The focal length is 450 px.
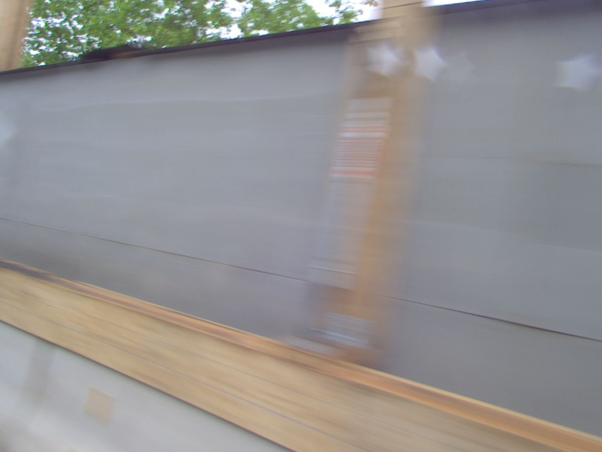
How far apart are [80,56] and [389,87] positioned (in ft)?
8.45

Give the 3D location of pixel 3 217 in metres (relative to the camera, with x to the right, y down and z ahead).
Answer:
(-2.52, -0.07, 3.90)

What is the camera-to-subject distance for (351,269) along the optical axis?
2081 millimetres

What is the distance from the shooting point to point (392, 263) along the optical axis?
1988 mm

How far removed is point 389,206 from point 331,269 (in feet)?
1.31

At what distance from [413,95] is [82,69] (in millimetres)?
2696

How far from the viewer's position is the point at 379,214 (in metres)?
2.05

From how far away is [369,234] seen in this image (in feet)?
6.86

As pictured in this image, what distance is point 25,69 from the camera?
3.99 m

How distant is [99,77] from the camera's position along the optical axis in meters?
3.38

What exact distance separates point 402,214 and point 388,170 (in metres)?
0.22

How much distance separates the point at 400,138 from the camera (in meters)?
2.06

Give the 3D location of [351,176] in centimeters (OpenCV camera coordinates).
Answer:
(25, -23, 212)

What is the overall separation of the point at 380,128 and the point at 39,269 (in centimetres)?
283

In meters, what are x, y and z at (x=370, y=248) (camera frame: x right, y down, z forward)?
(0.33, 0.10, 2.07)

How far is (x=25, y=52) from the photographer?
455 cm

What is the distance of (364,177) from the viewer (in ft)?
6.54
